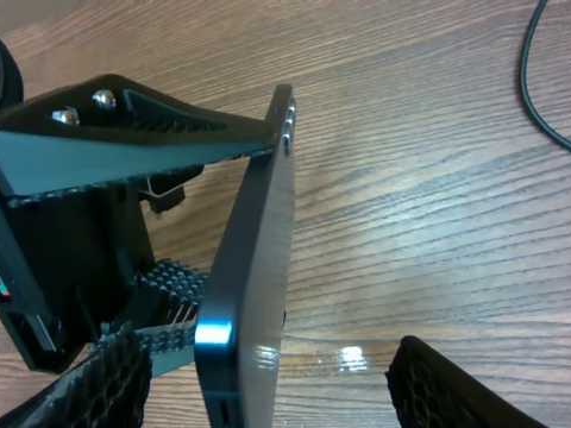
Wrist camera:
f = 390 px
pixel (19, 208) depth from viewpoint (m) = 0.116
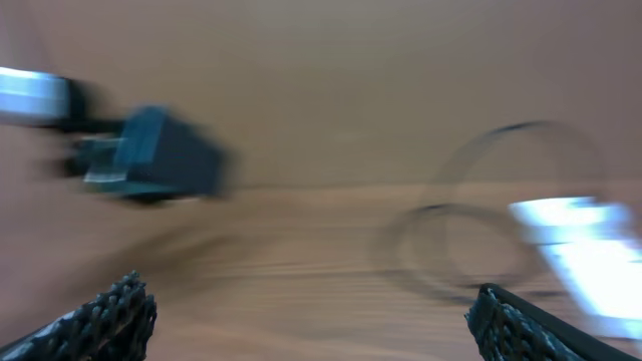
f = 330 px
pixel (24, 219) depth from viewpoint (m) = 0.852
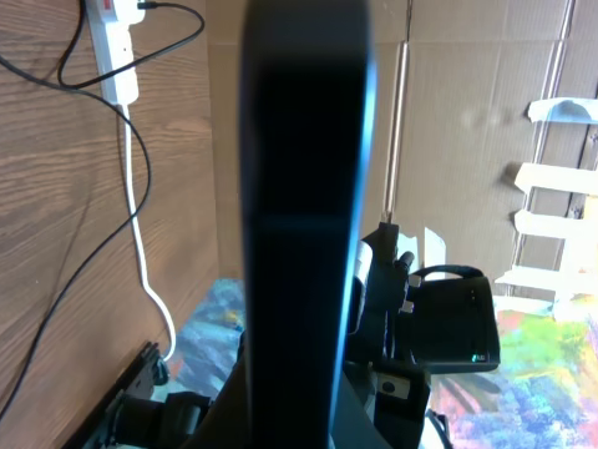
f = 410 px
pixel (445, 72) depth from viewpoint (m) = 0.888
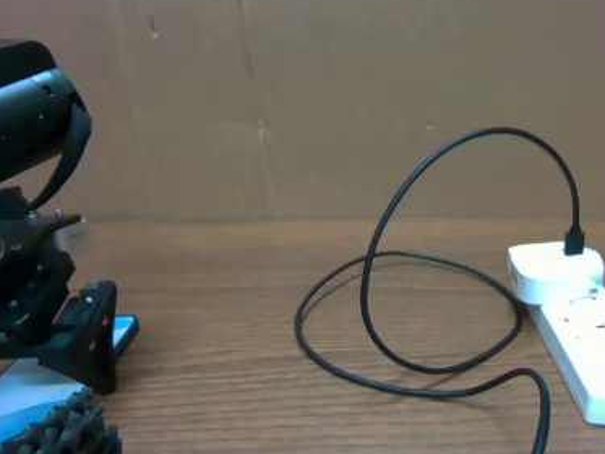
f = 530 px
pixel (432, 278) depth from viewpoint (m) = 0.484
